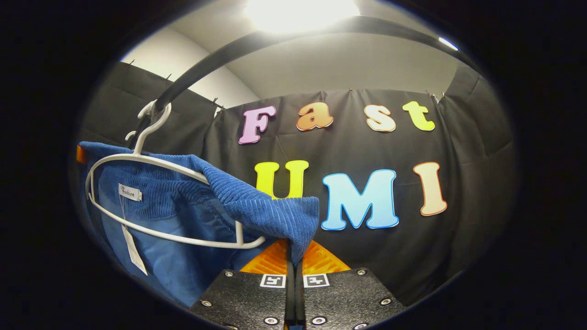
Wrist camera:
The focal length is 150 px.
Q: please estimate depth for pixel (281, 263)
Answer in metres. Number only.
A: 0.083
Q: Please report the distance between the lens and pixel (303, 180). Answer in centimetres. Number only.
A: 71.6
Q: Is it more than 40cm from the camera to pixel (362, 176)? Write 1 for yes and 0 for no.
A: 1
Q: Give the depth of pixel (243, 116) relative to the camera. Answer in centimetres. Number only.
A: 98.4
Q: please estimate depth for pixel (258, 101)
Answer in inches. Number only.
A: 38.7
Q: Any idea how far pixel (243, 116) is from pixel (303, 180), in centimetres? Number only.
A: 71.3
